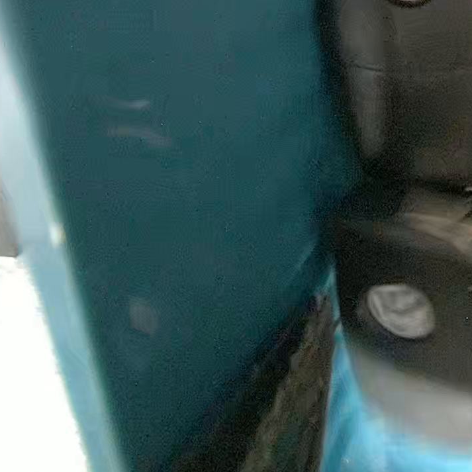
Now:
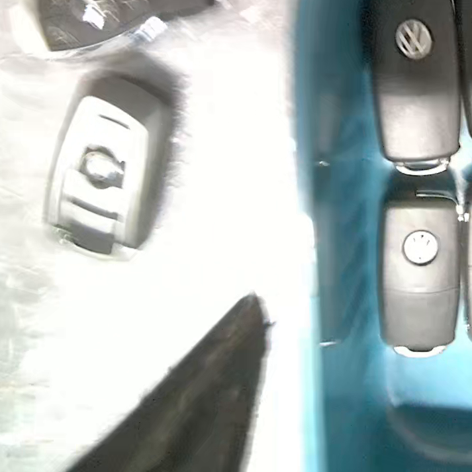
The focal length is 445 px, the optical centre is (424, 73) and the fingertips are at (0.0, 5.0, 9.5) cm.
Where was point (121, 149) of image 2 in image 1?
out of view
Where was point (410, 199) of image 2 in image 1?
[382, 221]
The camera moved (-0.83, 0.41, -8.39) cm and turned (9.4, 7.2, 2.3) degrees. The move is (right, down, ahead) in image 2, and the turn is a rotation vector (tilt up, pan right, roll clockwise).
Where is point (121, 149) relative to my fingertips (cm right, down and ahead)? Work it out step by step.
In image 1: out of view, so can't triangulate
Depth by eye ≈ 17.0 cm
Right of the camera ≈ -11.6 cm
Down from the camera ≈ 2.7 cm
From the fingertips = (right, down, depth) - fingertips = (-11.6, 2.7, 17.0) - (0.0, 5.0, 9.5) = (-11.6, -2.3, 7.5) cm
Between the fingers? no
